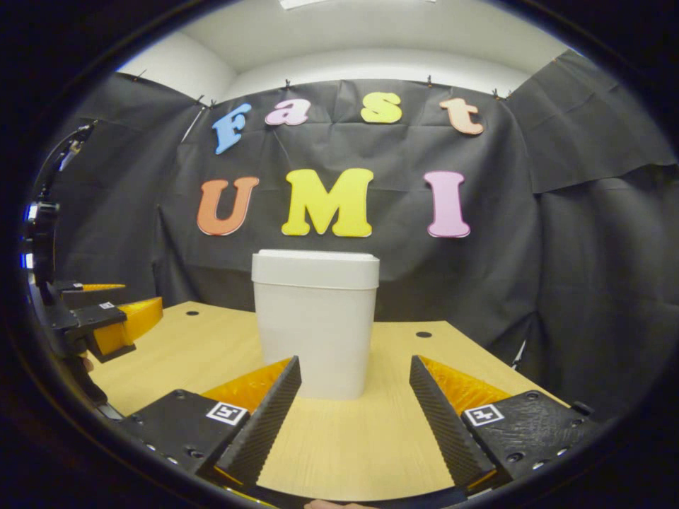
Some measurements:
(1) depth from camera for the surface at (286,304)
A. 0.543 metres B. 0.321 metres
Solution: B
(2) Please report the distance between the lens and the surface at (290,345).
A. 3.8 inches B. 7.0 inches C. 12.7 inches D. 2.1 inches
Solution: C
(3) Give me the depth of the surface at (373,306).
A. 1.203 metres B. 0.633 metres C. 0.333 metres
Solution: C
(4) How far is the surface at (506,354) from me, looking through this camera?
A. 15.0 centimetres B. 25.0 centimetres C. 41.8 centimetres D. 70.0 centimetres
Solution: D
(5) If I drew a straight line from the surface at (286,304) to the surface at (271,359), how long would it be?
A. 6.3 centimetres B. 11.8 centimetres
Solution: B
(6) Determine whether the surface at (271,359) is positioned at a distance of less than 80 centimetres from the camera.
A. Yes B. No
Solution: A
